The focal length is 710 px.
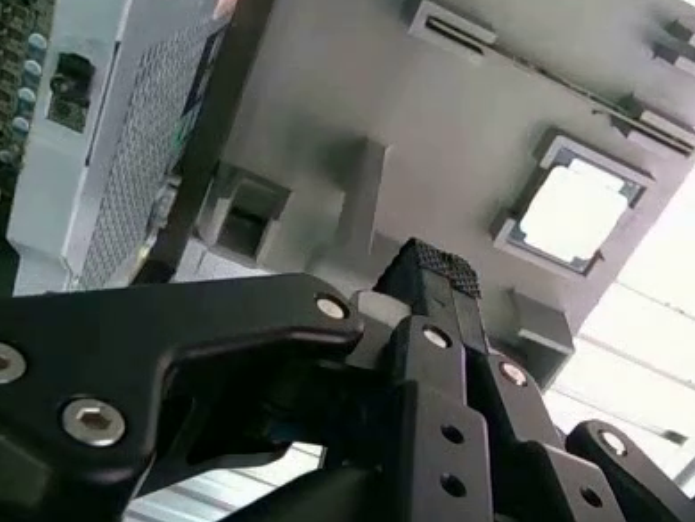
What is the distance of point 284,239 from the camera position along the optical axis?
385 mm

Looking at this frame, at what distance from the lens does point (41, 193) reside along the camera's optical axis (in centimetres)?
20.2

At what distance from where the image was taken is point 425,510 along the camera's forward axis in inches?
2.98

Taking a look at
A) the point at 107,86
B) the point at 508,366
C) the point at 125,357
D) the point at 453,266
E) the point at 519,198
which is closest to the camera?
the point at 125,357

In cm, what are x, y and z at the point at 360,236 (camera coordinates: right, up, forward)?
(0.5, 0.9, 26.2)

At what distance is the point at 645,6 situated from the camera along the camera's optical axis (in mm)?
318

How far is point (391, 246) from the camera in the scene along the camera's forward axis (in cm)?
37.4

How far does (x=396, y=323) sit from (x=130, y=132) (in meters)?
0.14

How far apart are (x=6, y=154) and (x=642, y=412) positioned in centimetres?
38.6

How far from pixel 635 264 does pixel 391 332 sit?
0.29m

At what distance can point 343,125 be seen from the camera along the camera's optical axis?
0.35 metres

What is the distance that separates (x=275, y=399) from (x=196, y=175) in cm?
26.7

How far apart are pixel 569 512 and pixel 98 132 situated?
160mm

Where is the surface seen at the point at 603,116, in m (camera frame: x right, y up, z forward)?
(0.123, 0.069, 0.340)

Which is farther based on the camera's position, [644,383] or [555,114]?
[644,383]

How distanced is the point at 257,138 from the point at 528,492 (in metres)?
0.29

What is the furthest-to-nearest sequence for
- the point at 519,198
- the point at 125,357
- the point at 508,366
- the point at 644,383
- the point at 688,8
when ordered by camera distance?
the point at 644,383 → the point at 519,198 → the point at 688,8 → the point at 508,366 → the point at 125,357

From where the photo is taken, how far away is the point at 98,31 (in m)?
0.18

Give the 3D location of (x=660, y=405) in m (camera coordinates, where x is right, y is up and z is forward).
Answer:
(0.194, -0.089, 0.422)

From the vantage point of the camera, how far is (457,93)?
342mm

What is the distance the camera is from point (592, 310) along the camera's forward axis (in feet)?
1.28

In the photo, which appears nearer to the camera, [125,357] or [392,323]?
[125,357]

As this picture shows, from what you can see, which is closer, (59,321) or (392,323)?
(59,321)
